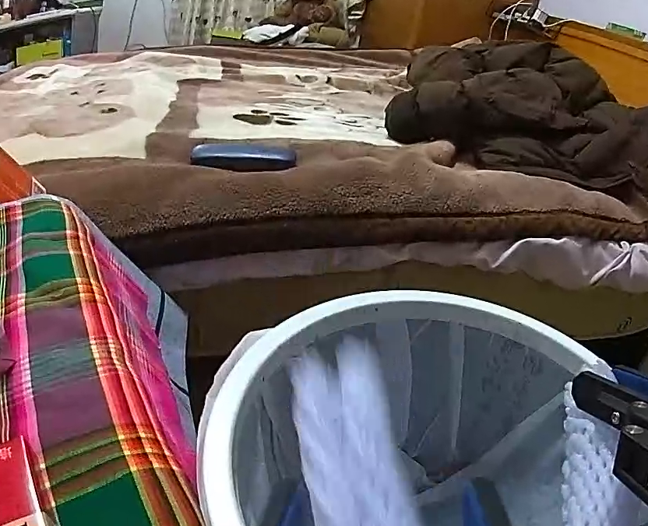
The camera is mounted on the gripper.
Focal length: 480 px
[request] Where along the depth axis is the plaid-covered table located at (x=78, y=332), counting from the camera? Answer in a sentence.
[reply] The distance from the camera to the plaid-covered table located at (x=78, y=332) is 23.6 cm.
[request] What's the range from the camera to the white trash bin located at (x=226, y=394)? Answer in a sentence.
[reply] Measured from the camera, the white trash bin located at (x=226, y=394) is 20.6 cm away.
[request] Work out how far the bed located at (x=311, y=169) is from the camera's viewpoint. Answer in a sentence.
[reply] The bed located at (x=311, y=169) is at a depth of 59.3 cm.
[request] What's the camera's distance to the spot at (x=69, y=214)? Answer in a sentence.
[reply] Looking through the camera, the spot at (x=69, y=214) is about 35.1 cm away.
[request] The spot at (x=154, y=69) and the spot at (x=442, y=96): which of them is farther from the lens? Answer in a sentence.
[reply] Looking at the spot at (x=154, y=69) and the spot at (x=442, y=96), the one further back is the spot at (x=154, y=69).
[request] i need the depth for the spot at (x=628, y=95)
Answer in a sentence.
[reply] Seen from the camera, the spot at (x=628, y=95) lies at a depth of 120.0 cm.
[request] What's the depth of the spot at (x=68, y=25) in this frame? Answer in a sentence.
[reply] The estimated depth of the spot at (x=68, y=25) from the camera is 186.1 cm.
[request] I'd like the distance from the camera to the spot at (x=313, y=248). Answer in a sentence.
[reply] The z-distance from the camera to the spot at (x=313, y=248) is 55.2 cm.
